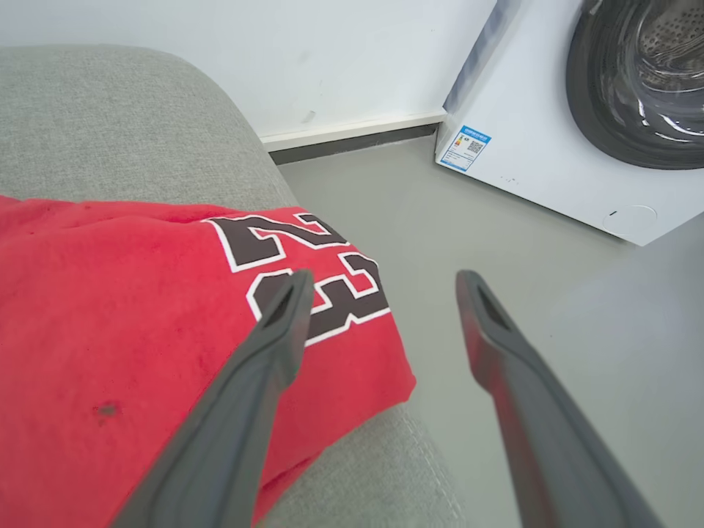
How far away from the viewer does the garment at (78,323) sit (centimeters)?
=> 14.7 centimetres.
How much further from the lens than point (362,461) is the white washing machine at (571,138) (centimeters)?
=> 55.0 centimetres.
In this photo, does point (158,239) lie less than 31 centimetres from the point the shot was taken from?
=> Yes.
